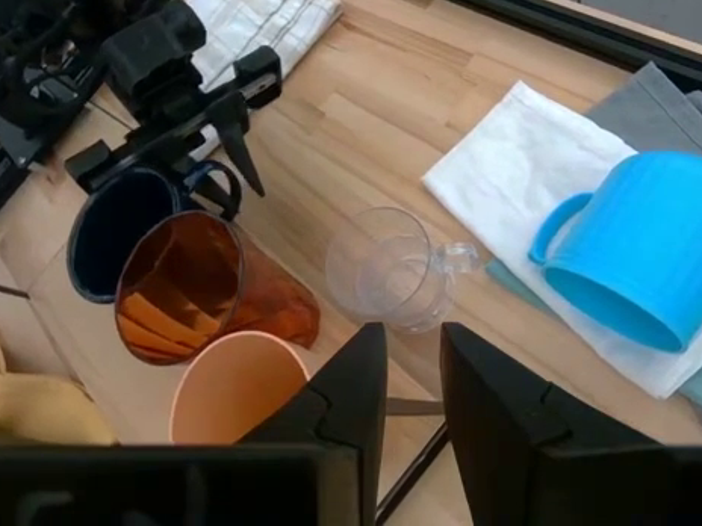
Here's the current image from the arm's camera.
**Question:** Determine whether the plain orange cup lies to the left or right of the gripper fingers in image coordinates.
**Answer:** left

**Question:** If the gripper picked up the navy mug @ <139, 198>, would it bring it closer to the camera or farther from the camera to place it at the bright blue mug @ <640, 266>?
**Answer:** closer

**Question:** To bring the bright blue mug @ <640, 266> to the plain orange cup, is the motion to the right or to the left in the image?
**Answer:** left

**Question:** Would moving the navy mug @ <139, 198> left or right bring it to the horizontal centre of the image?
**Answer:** right

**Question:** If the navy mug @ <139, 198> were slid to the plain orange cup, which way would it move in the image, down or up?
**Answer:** down

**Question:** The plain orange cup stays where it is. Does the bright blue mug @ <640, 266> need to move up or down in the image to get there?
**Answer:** down

